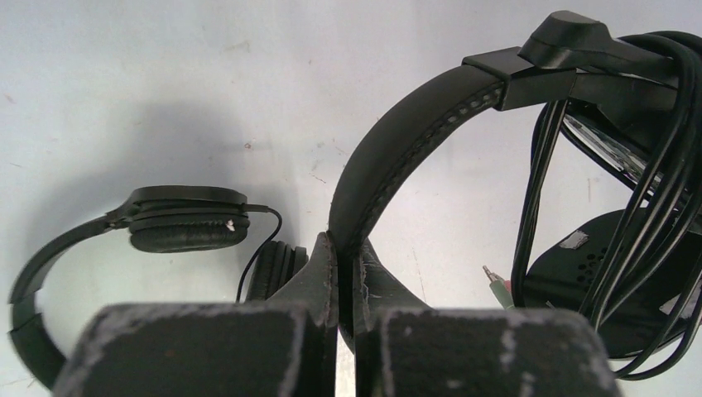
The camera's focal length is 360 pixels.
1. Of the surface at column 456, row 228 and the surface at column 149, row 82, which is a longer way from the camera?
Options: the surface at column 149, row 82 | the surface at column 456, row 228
the surface at column 456, row 228
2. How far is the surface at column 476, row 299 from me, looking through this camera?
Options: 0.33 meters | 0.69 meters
0.33 meters
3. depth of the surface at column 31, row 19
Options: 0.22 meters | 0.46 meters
0.22 meters
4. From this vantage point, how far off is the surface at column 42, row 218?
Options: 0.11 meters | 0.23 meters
0.23 meters
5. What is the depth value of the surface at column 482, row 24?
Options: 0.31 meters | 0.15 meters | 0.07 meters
0.31 meters
